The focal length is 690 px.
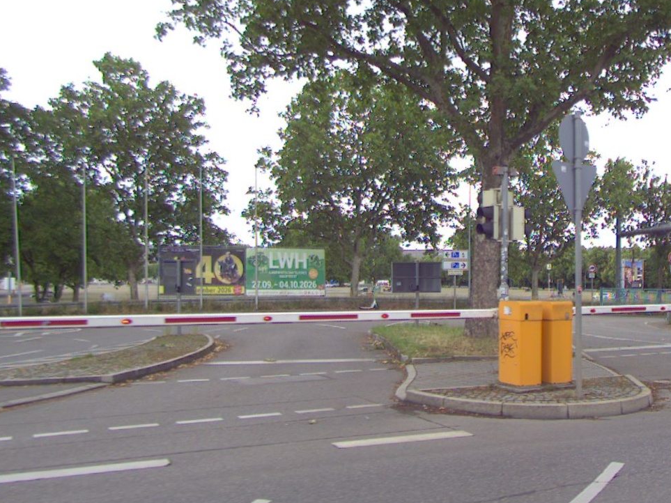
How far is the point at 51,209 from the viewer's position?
40074 mm

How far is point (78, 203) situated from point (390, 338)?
3115cm

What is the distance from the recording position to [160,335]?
18.0 metres

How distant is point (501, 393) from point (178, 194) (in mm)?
35717

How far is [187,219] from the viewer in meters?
42.7

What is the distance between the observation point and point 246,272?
141 feet

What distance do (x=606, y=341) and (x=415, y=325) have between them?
17.6 feet

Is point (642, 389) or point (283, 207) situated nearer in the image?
point (642, 389)

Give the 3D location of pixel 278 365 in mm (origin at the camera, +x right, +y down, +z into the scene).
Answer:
(-1015, 1987, 12576)

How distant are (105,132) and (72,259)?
24.8 ft

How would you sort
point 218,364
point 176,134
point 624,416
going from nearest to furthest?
point 624,416
point 218,364
point 176,134

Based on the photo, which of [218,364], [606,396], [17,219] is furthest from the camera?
[17,219]

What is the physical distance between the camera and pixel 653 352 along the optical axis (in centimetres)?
1477

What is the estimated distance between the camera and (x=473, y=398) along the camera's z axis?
321 inches

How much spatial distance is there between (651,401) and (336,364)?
232 inches

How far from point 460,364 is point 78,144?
102 ft

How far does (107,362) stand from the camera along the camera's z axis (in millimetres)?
11892

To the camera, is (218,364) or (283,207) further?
(283,207)

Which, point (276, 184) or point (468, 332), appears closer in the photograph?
point (468, 332)

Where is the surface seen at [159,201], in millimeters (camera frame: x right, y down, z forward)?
(-10159, -2744, 41658)

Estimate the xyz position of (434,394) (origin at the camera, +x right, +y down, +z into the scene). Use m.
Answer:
(1.25, 1.74, 8.53)

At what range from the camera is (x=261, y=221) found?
4412 cm

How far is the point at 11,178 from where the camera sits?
123 ft
